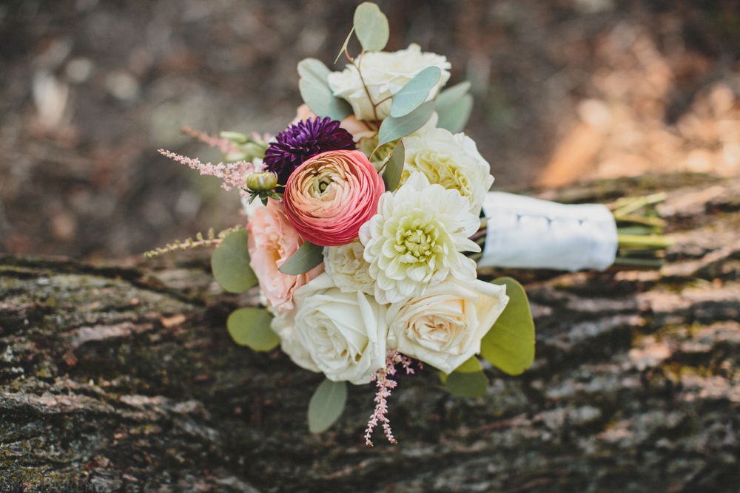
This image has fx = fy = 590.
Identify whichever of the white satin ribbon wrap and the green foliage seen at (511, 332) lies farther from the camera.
white satin ribbon wrap

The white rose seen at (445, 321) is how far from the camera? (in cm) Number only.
36.8

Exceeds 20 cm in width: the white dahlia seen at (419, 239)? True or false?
False.

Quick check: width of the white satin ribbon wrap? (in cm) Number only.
5.5

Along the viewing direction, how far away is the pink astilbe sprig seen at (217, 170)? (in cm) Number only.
35.5

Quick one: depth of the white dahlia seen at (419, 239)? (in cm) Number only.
34.3

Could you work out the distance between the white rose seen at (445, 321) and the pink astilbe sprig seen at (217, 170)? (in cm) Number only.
16.8

